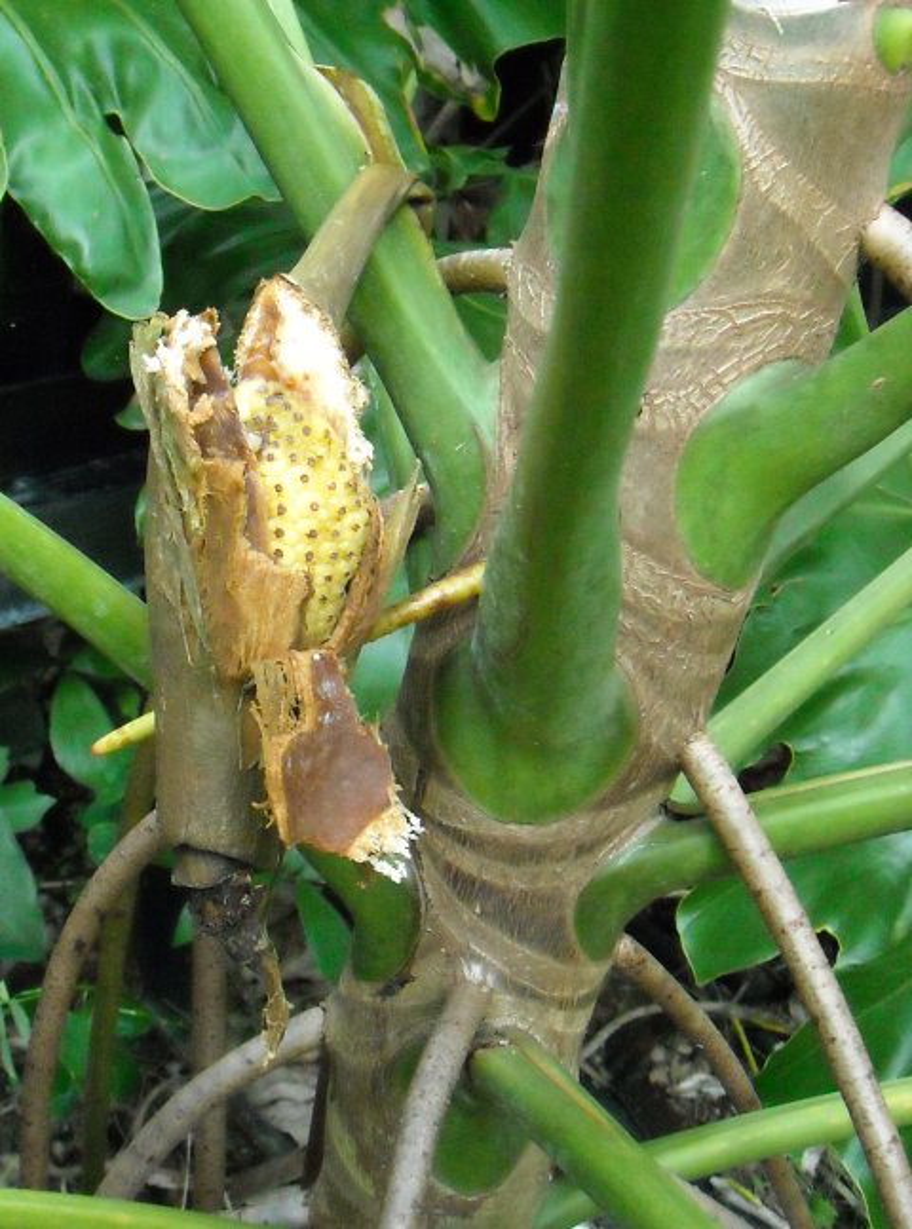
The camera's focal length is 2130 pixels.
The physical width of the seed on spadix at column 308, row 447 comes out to 4.2 centimetres.
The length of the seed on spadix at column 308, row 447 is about 14.0 centimetres.
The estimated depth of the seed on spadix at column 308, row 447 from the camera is 83.2 centimetres.
